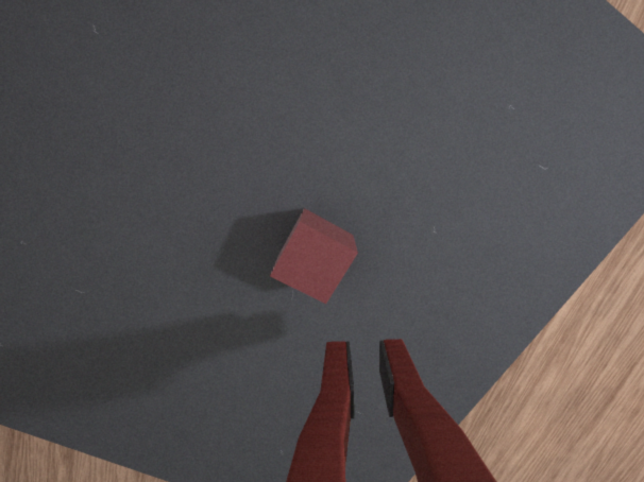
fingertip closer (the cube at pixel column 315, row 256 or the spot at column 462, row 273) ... the cube at pixel column 315, row 256
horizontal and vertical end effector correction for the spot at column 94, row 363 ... left by 0.167 m and down by 0.041 m
